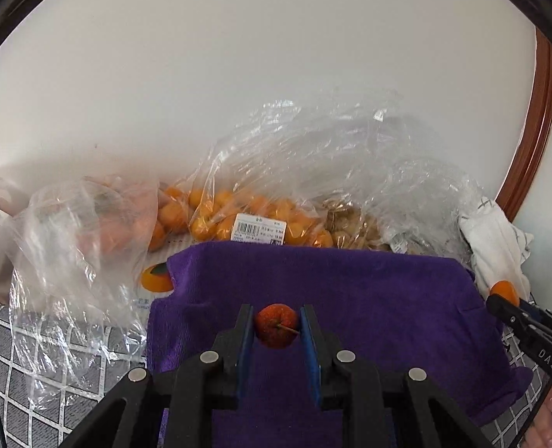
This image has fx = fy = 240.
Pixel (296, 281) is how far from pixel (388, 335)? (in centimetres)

I get 10.8cm.

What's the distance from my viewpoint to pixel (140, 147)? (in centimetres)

Its depth is about 28.0cm.

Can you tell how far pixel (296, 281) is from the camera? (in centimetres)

Estimated at 22.3cm.

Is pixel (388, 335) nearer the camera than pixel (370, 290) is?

Yes

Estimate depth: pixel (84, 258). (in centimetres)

The camera is 16.2cm from pixel (84, 258).

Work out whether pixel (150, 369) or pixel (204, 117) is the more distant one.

It would be pixel (204, 117).

